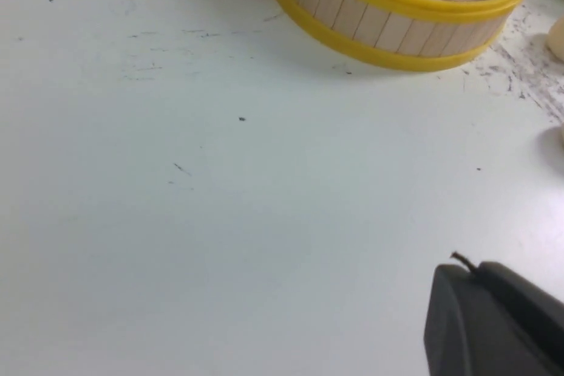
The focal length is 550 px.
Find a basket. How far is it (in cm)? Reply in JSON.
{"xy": [418, 23], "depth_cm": 40.7}
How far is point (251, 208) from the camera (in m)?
0.349
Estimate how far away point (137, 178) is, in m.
0.347
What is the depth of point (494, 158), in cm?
41.0
